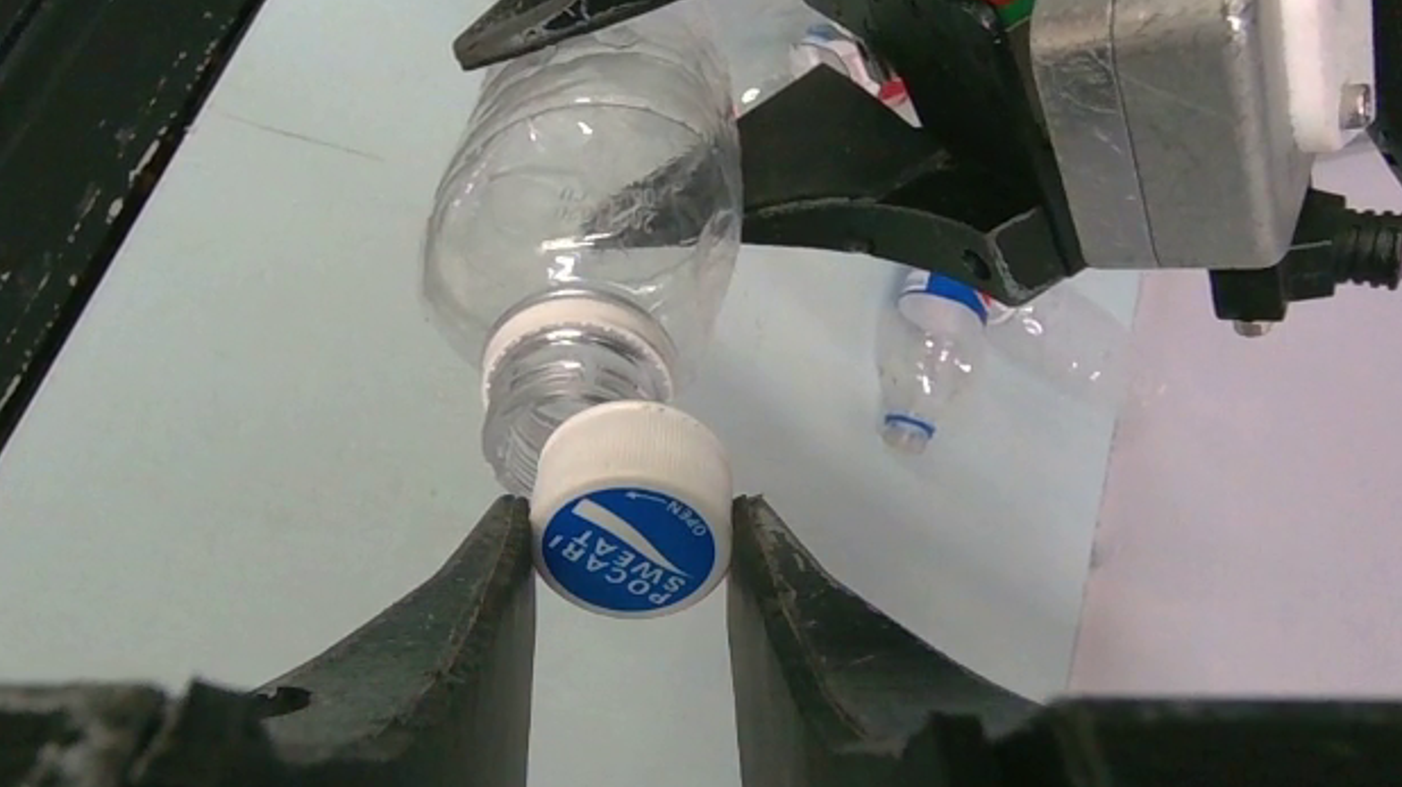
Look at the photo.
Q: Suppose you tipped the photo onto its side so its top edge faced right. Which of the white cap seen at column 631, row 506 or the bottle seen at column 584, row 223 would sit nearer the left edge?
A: the white cap
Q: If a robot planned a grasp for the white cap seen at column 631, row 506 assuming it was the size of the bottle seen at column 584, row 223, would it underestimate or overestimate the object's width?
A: overestimate
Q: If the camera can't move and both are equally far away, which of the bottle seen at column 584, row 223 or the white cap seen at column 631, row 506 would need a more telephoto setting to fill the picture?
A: the white cap
